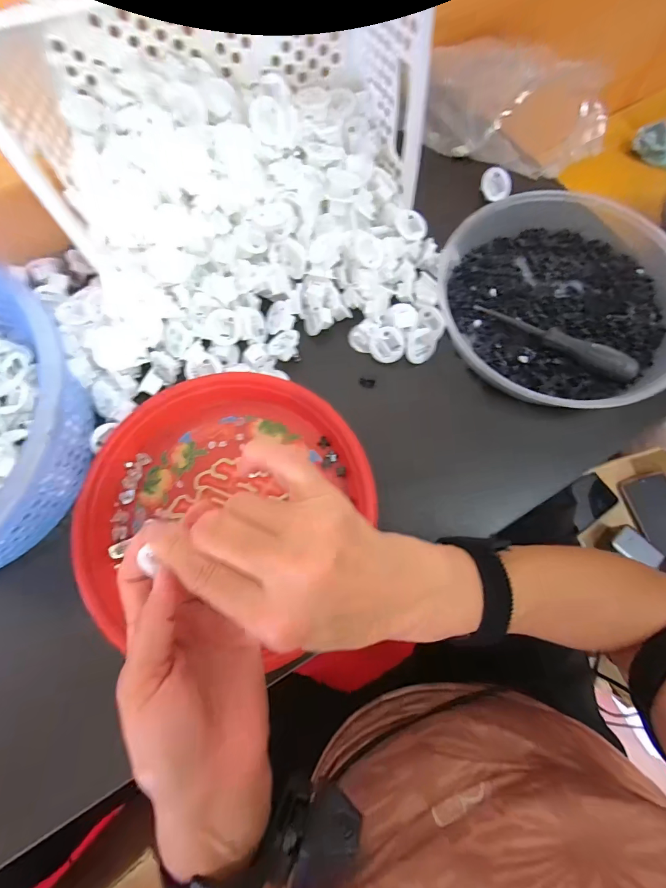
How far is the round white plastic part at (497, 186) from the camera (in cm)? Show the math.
Opposite edges: (495, 166), (495, 202)
Actual span ≈ 4.0 cm
Span in the image = 202 - 166 = 36 px
Focal length ≈ 370 px
Distance from the camera = focal length × actual span / span in the image = 370 × 4.0 / 36 = 41.1 cm
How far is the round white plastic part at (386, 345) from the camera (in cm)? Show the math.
Opposite edges: (386, 325), (386, 364)
Actual span ≈ 3.8 cm
Span in the image = 364 - 325 = 39 px
Distance from the camera = focal length × actual span / span in the image = 370 × 3.8 / 39 = 36.1 cm
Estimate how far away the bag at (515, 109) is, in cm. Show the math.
Opposite edges: (426, 109), (605, 109)
Actual span ≈ 19.7 cm
Span in the image = 605 - 426 = 179 px
Distance from the camera = focal length × actual span / span in the image = 370 × 19.7 / 179 = 40.7 cm
